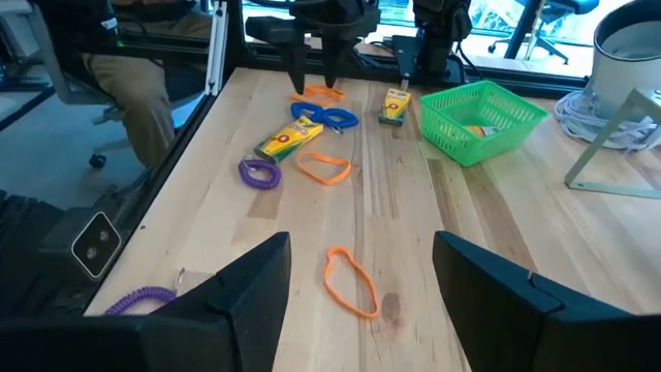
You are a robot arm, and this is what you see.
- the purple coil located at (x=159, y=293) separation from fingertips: 0.243 m
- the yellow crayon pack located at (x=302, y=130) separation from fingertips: 0.359 m
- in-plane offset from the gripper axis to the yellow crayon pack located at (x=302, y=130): left by 0.059 m, then down by 0.034 m
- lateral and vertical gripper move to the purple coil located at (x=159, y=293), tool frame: left by 0.160 m, then down by 0.127 m
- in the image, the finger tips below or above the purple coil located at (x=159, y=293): above
